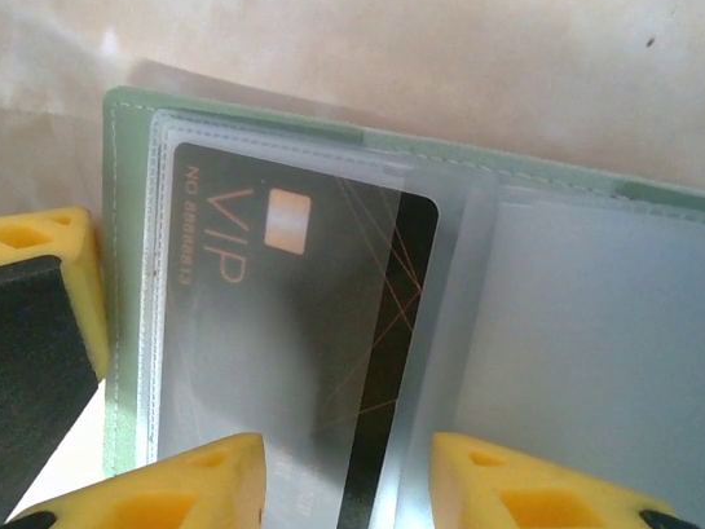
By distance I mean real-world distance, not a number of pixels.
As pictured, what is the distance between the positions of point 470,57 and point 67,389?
10.3 centimetres

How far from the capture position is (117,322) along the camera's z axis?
123 millimetres

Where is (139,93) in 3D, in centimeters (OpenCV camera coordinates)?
(-4.6, -3.7, 10.8)

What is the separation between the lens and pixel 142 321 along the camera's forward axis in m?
0.12

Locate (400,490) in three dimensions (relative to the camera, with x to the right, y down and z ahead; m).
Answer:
(0.010, 0.045, 0.102)

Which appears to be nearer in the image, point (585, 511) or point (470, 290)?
point (585, 511)

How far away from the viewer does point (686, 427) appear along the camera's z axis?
0.08 m

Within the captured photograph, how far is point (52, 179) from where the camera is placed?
13.3cm

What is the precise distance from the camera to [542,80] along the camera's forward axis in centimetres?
8.3

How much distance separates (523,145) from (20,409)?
0.342 ft

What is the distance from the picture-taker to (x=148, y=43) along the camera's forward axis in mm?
113

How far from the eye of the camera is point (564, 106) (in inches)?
3.26

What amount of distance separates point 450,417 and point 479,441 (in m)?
0.01

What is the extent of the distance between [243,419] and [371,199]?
5.8cm

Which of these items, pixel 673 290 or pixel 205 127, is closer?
pixel 673 290

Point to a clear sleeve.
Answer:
(603, 338)

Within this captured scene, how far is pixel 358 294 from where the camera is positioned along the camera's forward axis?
0.10 m
